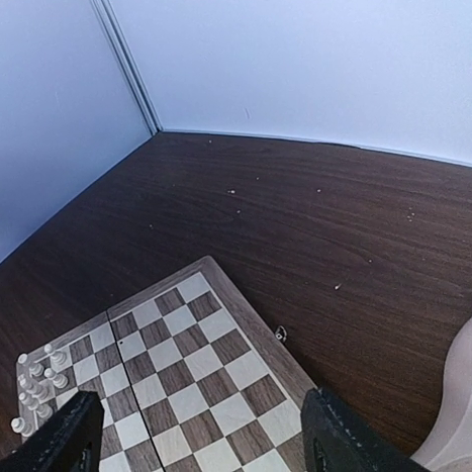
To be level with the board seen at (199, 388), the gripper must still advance 139 mm.
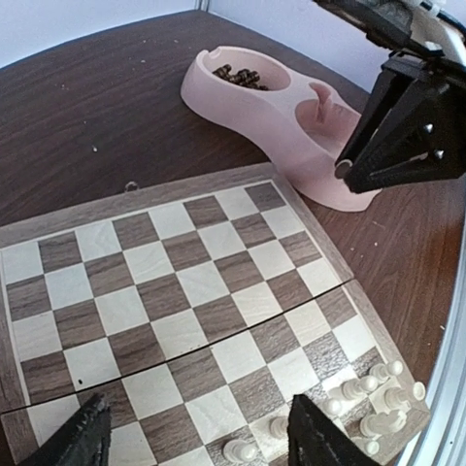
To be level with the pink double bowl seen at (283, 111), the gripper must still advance 301 mm.
